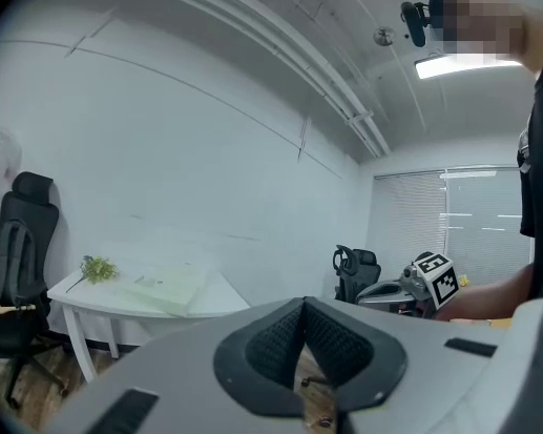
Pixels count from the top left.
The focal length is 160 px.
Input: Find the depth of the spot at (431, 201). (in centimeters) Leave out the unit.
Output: 140.9
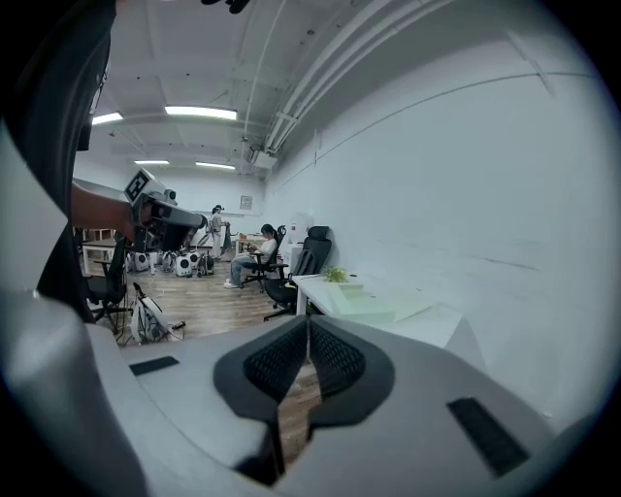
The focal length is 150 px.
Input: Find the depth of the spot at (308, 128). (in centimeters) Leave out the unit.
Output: 238.2
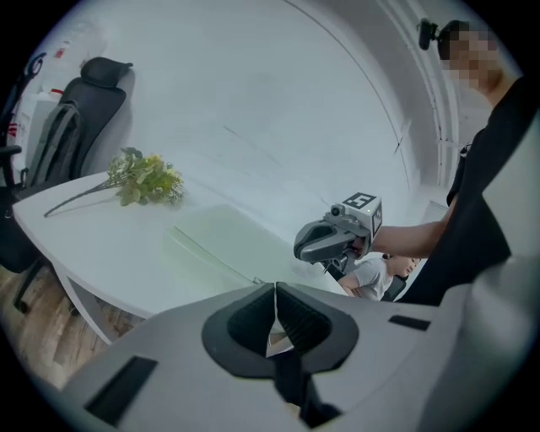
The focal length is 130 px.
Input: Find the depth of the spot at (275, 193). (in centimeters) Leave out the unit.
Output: 74.1
